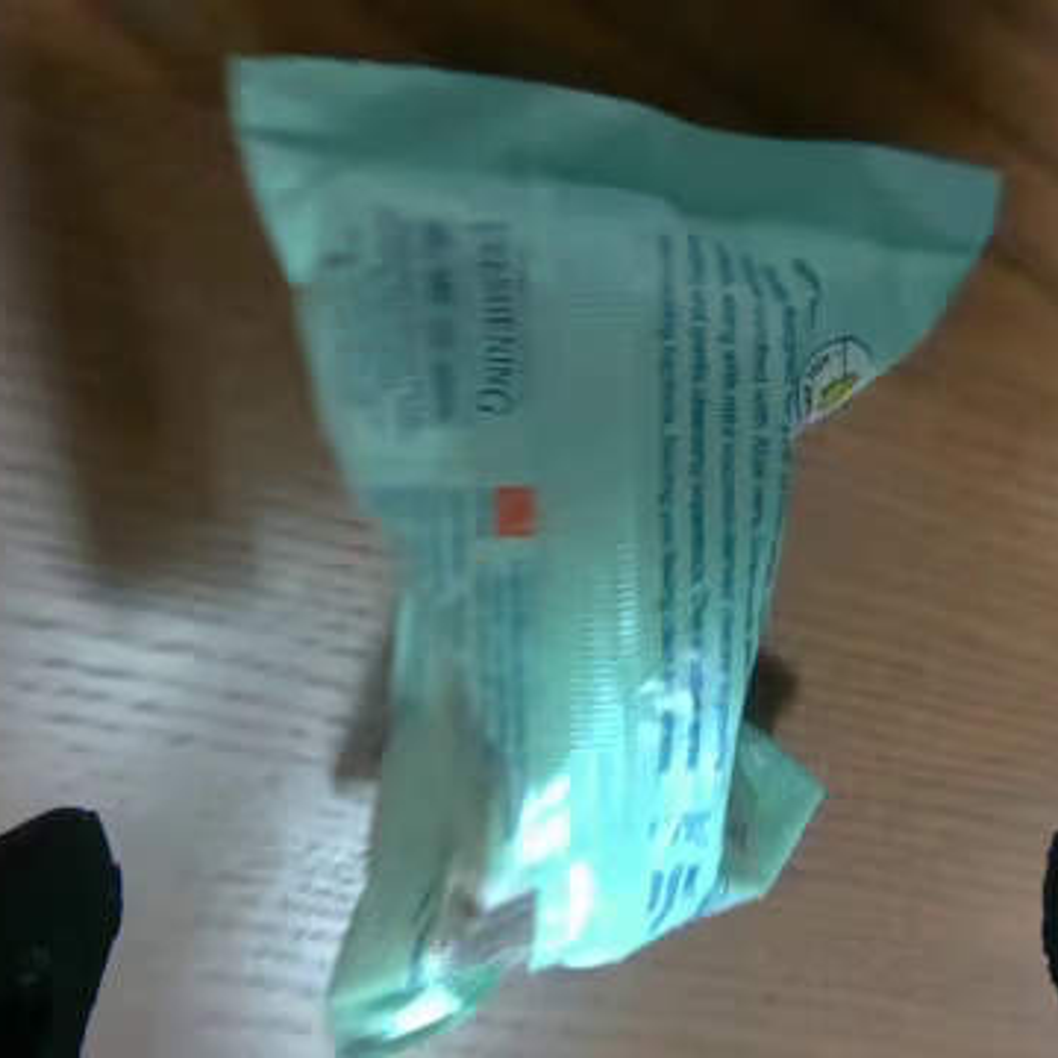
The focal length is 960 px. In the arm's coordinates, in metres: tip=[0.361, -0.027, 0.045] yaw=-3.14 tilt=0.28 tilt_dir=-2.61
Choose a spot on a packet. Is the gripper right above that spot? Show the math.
Packet: at (606, 283)
Where the gripper would land: (546, 812)
Error right in the picture: about 0.008 m
Error up in the picture: about 0.056 m
Picture right, in the arm's axes = (cos(yaw), sin(yaw)) = (cos(-3.14), sin(-3.14)) = (-1.000, -0.002)
Picture up, in the arm's axes = (-sin(yaw), cos(yaw)) = (0.002, -1.000)
Move = error right * picture right + error up * picture up = 0.008 * (-1.000, -0.002) + 0.056 * (0.002, -1.000) = (-0.008, -0.056) m
New position = tip + move = (0.361, -0.027) + (-0.008, -0.056) = (0.353, -0.083) m
Length of the move = sqrt((-0.008)^2 + (-0.056)^2) = 0.057 m
Lined up (within 0.02 m)? 0.057 >= 0.02, so no
